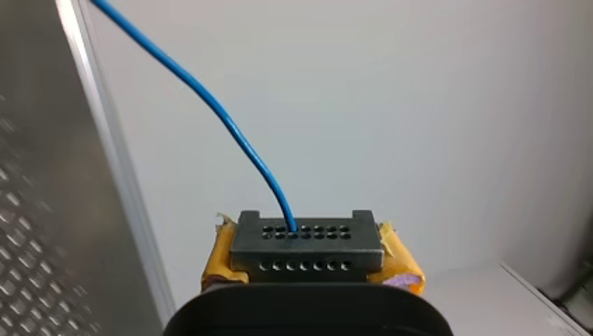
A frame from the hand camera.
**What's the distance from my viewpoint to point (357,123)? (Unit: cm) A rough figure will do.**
109 centimetres.

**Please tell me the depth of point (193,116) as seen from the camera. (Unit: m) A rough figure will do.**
0.87 metres.

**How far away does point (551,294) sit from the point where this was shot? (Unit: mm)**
1650 millimetres.

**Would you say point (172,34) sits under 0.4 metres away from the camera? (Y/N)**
N.

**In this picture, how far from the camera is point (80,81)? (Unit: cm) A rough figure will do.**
26 centimetres.

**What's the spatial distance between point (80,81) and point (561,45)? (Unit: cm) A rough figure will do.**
129 centimetres.

